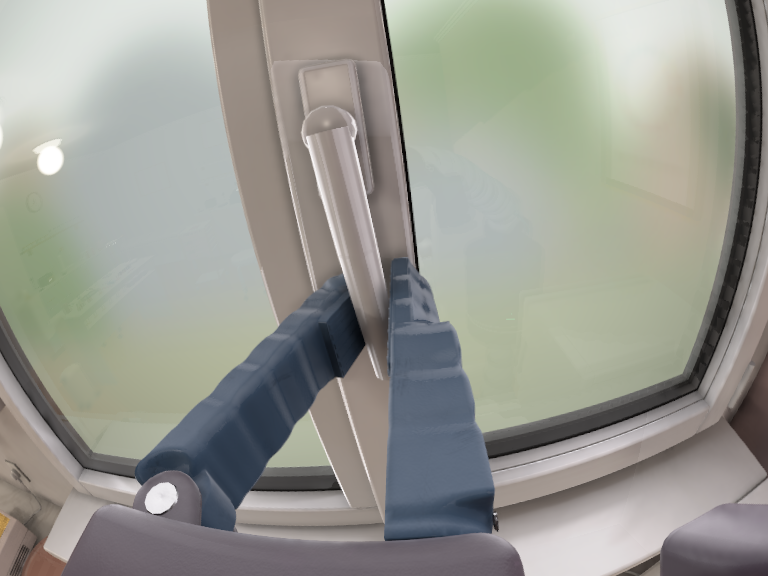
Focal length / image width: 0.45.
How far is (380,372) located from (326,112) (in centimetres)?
12.2

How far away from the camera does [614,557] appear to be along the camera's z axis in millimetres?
261

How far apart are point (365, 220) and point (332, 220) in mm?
13

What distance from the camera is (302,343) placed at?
0.440 feet

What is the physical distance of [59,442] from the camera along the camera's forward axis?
1.178ft

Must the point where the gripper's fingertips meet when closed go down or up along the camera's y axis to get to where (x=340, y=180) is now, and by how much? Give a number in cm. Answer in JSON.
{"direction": "up", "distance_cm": 4.0}

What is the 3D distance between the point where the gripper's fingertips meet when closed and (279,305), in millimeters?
86

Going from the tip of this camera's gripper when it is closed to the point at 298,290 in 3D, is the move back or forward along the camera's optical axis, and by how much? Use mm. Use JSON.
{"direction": "forward", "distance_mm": 31}

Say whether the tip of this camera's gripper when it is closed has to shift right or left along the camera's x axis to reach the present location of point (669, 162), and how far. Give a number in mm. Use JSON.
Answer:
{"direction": "right", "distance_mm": 285}

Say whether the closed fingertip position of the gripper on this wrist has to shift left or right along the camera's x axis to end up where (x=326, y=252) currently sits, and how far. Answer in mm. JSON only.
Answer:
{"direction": "left", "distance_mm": 38}

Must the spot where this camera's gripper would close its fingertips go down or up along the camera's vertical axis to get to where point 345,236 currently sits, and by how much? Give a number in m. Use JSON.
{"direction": "up", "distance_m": 0.020}

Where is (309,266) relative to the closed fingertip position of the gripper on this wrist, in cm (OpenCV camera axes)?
(-4.8, -1.2, 0.1)

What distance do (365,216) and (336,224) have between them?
0.012 metres

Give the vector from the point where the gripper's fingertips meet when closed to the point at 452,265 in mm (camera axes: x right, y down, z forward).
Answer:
(53, -20, 104)

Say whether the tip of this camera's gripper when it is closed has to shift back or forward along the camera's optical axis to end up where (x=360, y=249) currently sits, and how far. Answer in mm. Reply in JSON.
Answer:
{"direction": "back", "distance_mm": 57}

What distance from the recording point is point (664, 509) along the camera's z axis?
0.941 ft

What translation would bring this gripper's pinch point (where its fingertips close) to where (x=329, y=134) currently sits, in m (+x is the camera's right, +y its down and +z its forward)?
(-0.026, -0.056, -0.077)

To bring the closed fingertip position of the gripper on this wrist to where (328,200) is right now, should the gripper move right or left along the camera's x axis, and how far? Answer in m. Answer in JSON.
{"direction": "left", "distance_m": 0.027}

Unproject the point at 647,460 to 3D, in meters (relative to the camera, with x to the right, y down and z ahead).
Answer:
(0.385, 0.252, 0.363)

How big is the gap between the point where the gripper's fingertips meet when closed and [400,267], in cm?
2.4
